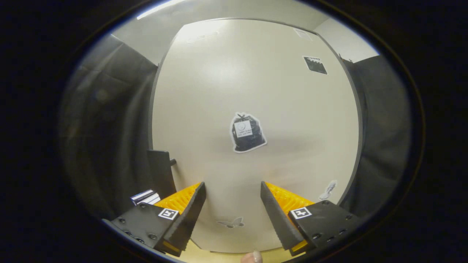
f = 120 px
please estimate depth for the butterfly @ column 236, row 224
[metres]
0.138 metres
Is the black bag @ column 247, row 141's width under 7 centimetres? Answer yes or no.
Yes
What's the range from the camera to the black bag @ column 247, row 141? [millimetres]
133 millimetres
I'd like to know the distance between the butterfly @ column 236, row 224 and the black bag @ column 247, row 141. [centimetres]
15.0 centimetres
